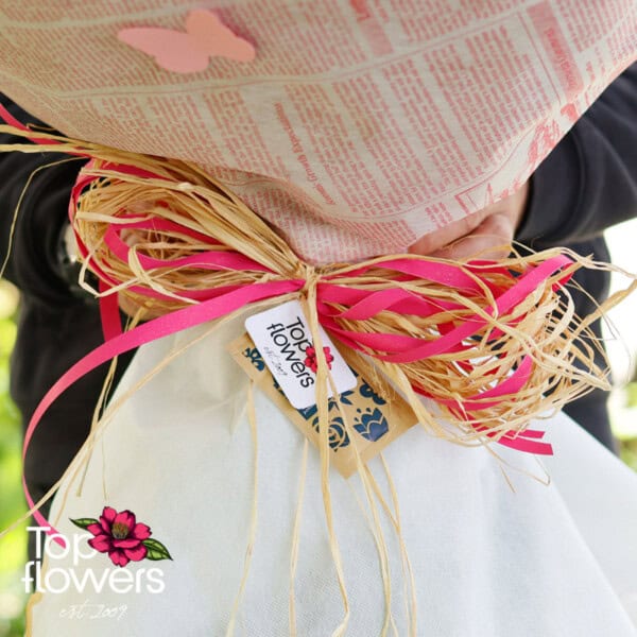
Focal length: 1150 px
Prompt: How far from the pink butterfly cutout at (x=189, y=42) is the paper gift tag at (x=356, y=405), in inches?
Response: 11.0 in.

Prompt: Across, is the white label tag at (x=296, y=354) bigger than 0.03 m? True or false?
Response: True.

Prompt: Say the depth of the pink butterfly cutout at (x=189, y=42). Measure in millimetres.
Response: 647 mm.

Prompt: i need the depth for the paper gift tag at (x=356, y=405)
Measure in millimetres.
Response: 795 mm.

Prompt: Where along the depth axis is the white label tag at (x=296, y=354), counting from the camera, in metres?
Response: 0.792 m.

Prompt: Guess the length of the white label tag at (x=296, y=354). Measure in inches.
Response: 2.9 in.

